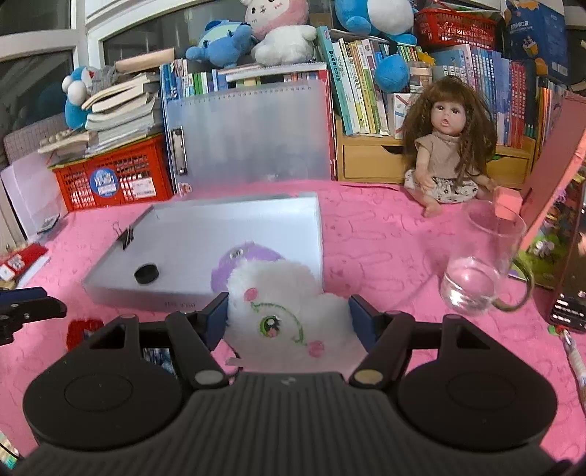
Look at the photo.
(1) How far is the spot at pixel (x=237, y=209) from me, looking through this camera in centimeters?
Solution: 44.0
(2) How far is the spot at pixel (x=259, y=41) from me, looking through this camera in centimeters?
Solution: 52.6
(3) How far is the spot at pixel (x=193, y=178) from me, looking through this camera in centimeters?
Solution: 52.4
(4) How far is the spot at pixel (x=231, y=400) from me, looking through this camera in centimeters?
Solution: 4.8
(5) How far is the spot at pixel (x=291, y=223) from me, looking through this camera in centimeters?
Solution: 40.6
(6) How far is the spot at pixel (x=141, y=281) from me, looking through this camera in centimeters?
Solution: 30.9
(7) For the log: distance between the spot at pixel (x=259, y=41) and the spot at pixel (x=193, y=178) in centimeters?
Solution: 36.2
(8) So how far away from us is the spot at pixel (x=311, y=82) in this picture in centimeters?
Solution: 45.2
